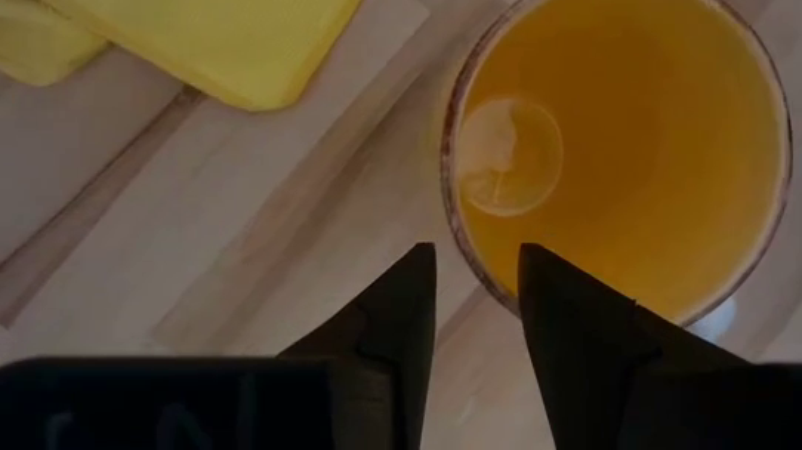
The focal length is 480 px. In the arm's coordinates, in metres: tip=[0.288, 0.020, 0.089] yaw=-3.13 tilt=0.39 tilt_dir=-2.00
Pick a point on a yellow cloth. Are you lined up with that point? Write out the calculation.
Yellow cloth: pixel (25, 40)
Going straight down, the gripper lands at: (427, 234)
Offset right in the picture ≈ -0.141 m
Offset up in the picture ≈ 0.071 m
Picture right, in the arm's axes = (cos(yaw), sin(yaw)) = (cos(-3.13), sin(-3.13)) = (-1.000, -0.012)
Picture up, in the arm's axes = (-sin(yaw), cos(yaw)) = (0.012, -1.000)
Move = offset right × picture right + offset up × picture up = -0.141 × (-1.000, -0.012) + 0.071 × (0.012, -1.000) = (0.142, -0.069) m
Goal = tip + move = (0.288, 0.020) + (0.142, -0.069) = (0.430, -0.049) m
Length of the move = √(0.142² + (-0.069)²) = 0.158 m
Lined up (within 0.02 m)? 0.158 ≥ 0.02, so no
